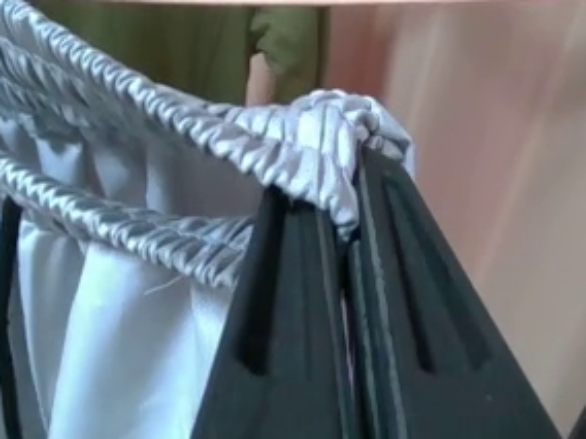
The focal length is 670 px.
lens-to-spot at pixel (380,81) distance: 709 millimetres
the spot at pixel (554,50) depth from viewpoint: 601 millimetres
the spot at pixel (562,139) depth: 632 millimetres
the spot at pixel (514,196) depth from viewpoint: 683 millimetres
